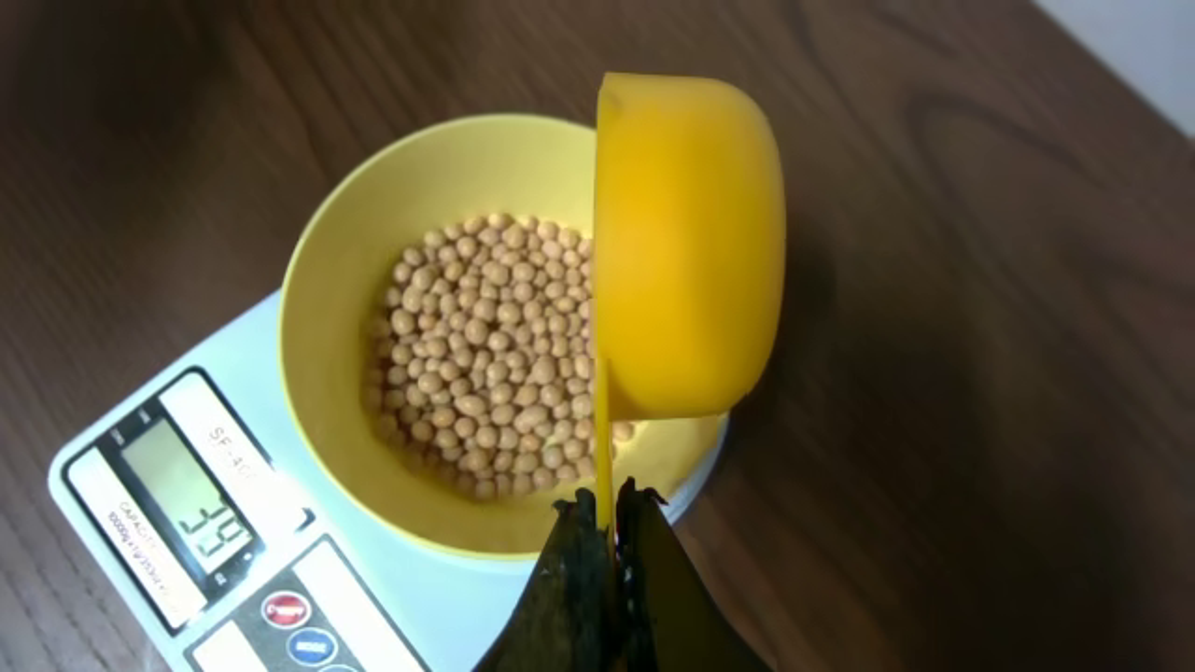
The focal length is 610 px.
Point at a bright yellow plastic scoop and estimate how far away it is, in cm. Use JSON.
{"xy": [691, 185], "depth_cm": 9.4}
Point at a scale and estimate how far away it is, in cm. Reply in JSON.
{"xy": [267, 581], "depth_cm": 19.3}
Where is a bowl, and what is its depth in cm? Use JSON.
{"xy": [495, 161], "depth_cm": 18.2}
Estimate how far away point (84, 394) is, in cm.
21.9
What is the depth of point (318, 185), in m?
0.25
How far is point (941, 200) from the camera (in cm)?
28.4
